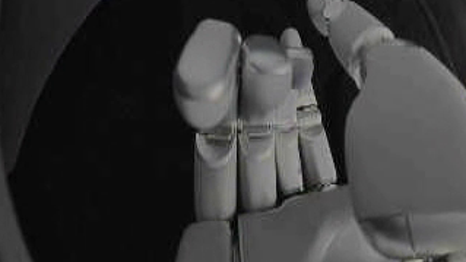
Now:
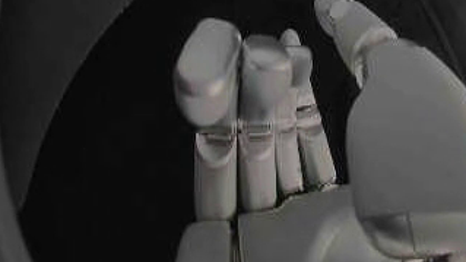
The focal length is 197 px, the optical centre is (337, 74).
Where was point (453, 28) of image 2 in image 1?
[450, 29]
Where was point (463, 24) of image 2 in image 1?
[461, 25]
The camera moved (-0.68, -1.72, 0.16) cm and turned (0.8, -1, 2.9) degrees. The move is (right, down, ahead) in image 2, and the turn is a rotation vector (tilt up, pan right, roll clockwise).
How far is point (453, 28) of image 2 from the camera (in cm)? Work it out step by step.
Same point in image 1: (450, 29)
Lens distortion: too large to triangulate
Estimated depth: about 105.6 cm
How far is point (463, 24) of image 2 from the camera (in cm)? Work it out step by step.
Same point in image 1: (461, 25)
Lens distortion: too large to triangulate
Estimated depth: about 113.5 cm
